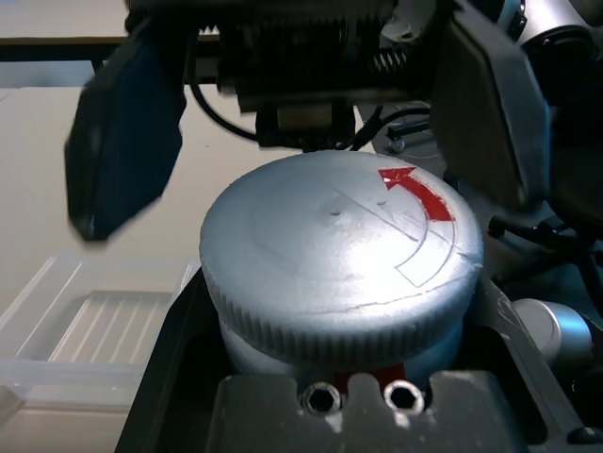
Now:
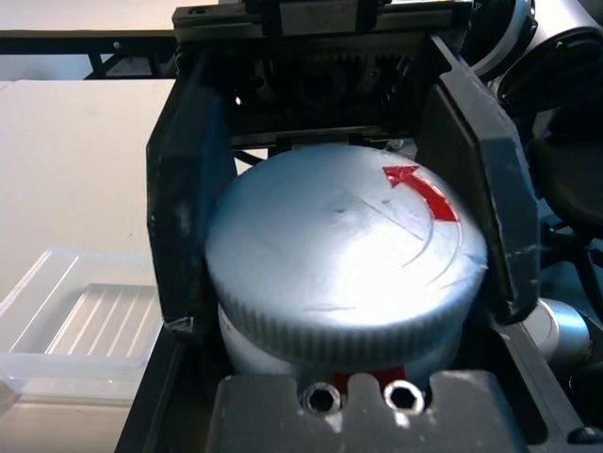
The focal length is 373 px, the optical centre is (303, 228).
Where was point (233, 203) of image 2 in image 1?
moved
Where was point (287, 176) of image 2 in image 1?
moved
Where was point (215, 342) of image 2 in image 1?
on the gripper
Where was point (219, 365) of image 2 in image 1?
on the gripper
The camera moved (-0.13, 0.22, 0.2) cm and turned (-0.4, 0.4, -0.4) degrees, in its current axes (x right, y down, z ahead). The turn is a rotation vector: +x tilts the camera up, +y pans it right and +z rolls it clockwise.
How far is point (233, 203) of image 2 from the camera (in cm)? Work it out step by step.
Match in image 1: it moved, so can't triangulate
Depth by eye: about 9.4 cm
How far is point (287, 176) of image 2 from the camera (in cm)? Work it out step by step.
Match in image 1: it moved, so can't triangulate
Depth by eye: about 10.1 cm
